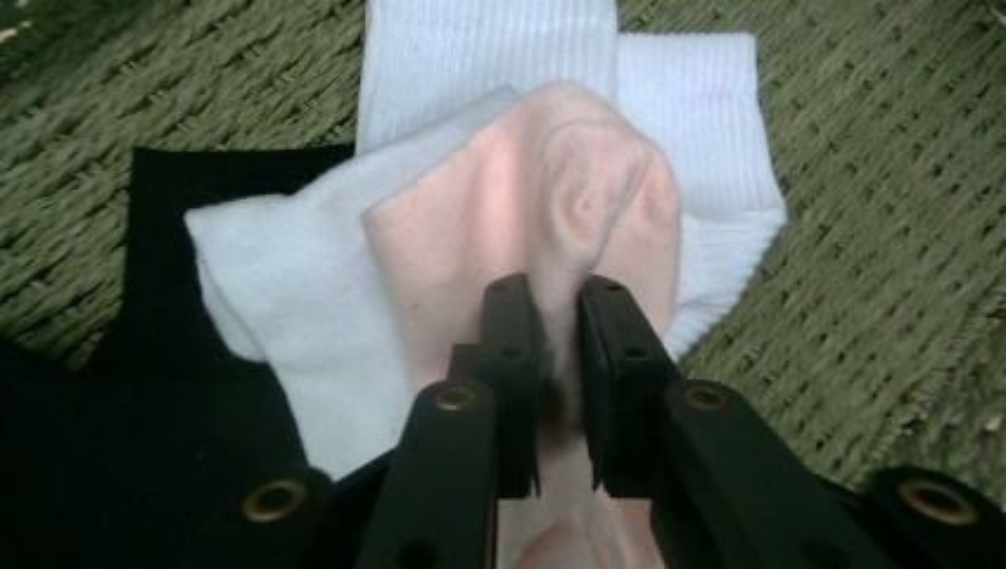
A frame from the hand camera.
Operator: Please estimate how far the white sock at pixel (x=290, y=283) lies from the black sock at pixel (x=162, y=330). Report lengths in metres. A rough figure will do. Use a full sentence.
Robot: The estimated distance from the black sock at pixel (x=162, y=330) to the white sock at pixel (x=290, y=283) is 0.04 meters.
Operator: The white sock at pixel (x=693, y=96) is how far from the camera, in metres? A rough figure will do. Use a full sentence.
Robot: In this image, the depth of the white sock at pixel (x=693, y=96) is roughly 0.15 meters.
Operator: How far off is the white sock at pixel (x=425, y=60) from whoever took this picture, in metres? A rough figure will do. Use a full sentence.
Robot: From the viewpoint of this photo, the white sock at pixel (x=425, y=60) is 0.14 meters away.
